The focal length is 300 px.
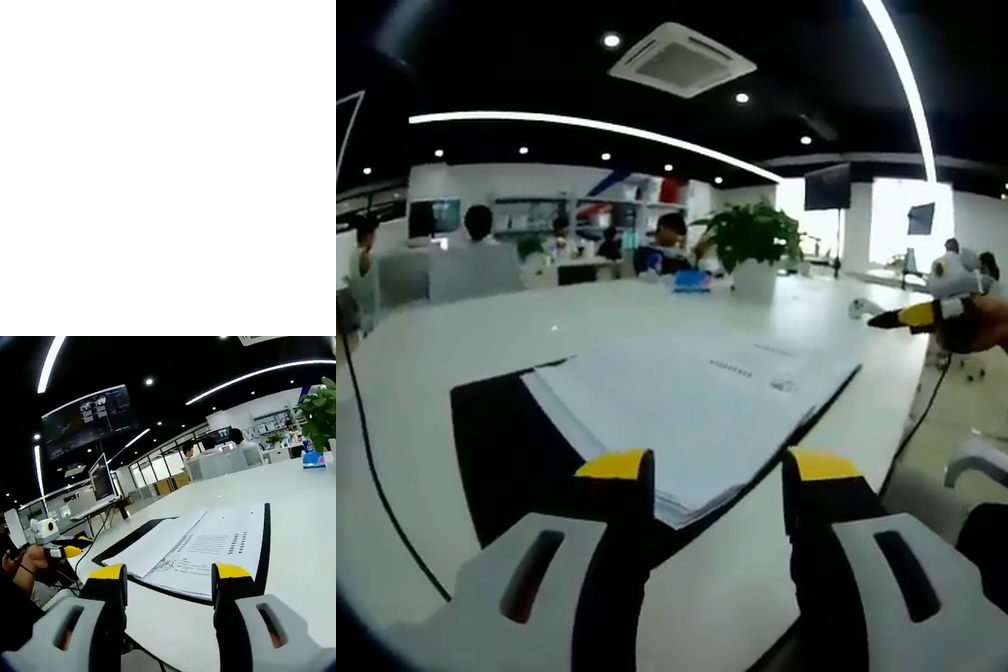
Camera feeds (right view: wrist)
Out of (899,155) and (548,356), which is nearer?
(548,356)

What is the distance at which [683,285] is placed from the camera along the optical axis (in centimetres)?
101.3

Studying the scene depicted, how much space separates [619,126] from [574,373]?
13.449 feet

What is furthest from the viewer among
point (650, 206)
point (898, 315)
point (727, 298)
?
point (650, 206)

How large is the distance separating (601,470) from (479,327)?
0.64 metres

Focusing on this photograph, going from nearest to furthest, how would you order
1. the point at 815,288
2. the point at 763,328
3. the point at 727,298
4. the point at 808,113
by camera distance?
the point at 763,328
the point at 727,298
the point at 815,288
the point at 808,113

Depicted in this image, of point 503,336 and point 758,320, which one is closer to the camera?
point 503,336

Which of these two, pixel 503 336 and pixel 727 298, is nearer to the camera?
pixel 503 336

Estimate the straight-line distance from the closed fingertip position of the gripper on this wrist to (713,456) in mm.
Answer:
109

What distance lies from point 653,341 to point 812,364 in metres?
0.25

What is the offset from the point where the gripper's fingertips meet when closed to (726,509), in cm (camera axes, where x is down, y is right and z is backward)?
(6.7, 1.7, -4.5)

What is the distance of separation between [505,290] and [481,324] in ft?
2.30

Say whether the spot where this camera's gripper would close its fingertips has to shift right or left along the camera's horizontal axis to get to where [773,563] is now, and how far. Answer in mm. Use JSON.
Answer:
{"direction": "right", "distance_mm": 37}

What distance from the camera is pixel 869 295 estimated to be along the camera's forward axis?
3.589ft

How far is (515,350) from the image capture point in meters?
0.44

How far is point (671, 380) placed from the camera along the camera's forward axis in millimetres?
354

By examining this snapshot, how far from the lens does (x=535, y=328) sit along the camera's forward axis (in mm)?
568

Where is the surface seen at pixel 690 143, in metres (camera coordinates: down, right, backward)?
(-3.078, 0.206, -4.037)

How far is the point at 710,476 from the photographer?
0.20 metres

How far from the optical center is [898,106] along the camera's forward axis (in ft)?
6.33

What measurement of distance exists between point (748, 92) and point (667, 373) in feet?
12.63

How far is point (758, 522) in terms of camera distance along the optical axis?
0.15m

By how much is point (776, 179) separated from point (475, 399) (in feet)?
21.10

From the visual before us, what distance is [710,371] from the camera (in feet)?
1.22

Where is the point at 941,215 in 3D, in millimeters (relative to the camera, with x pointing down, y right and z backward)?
(-2068, 4517, -3159)

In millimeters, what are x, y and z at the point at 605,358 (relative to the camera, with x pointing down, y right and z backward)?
(33, -96, -419)

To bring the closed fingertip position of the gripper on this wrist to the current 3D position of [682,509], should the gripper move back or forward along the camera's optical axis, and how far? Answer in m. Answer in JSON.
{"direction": "forward", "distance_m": 0.041}
